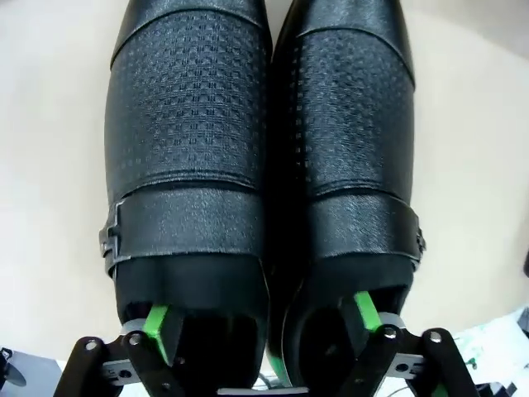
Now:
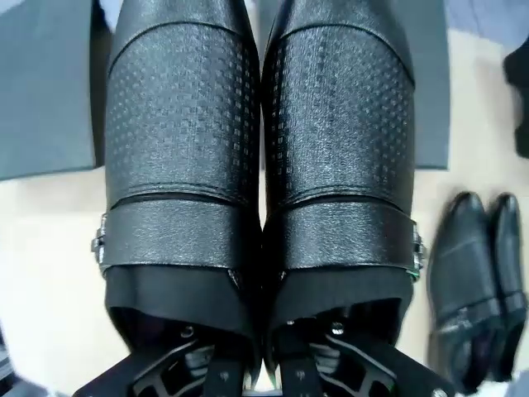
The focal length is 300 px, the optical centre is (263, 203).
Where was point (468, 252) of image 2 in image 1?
out of view
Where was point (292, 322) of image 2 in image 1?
moved
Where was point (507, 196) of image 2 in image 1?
out of view
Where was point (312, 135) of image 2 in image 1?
moved
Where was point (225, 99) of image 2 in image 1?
moved
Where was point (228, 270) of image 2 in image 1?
on the gripper
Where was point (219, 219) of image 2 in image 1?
moved
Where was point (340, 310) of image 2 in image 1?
on the gripper
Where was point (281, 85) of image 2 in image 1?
moved
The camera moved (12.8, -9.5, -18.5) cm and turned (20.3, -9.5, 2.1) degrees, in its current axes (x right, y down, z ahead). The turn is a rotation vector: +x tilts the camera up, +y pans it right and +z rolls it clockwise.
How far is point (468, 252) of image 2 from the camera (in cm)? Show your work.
In image 1: out of view, so can't triangulate
Estimated depth ~ 31.0 cm
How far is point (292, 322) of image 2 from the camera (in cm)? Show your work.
In image 1: it moved, so can't triangulate
Estimated depth ~ 10.0 cm
